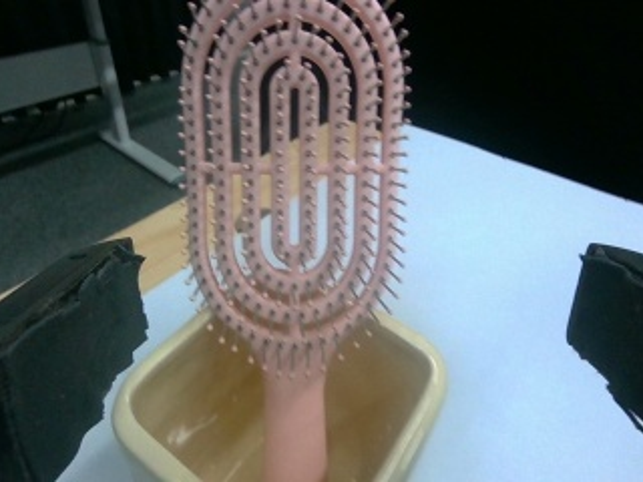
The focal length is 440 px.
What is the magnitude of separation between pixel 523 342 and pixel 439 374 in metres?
0.18

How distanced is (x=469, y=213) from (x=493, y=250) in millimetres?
51

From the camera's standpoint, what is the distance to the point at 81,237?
1310 mm

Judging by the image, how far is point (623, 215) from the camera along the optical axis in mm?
414

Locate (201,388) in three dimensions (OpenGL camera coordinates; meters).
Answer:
(-0.045, -0.056, -0.164)

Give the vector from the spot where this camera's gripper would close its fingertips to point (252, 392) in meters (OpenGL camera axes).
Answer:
(-0.039, -0.060, -0.081)

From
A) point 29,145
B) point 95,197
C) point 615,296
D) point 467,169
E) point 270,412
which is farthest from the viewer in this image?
point 29,145

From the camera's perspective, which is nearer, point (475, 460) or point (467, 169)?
point (475, 460)

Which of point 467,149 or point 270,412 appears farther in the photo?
point 467,149

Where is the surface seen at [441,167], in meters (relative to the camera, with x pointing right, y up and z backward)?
(0.127, 0.078, -0.465)

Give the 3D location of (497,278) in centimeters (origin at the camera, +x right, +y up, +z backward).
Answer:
(13.6, -2.9, -33.9)

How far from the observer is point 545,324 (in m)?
0.31

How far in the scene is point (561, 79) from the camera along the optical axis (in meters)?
0.58

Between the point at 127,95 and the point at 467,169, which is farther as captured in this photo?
the point at 127,95

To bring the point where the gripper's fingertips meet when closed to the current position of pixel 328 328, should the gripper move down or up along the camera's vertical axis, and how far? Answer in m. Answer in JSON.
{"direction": "down", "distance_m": 0.019}

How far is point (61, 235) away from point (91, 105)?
0.96 metres

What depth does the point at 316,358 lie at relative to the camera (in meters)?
0.14

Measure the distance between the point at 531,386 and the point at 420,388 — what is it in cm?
16.0

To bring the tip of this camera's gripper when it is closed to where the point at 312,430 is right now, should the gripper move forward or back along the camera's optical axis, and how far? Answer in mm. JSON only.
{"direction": "forward", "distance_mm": 32}

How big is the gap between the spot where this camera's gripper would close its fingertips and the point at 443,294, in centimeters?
22.7

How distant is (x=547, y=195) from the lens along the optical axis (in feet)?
1.43

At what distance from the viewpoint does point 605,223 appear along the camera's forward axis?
15.88 inches

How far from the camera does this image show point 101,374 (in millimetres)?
73

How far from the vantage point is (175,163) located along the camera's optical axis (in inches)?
64.31

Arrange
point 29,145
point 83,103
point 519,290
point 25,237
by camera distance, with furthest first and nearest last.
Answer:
point 83,103 > point 29,145 > point 25,237 > point 519,290

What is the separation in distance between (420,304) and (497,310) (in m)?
0.06

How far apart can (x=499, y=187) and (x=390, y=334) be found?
1.116 ft
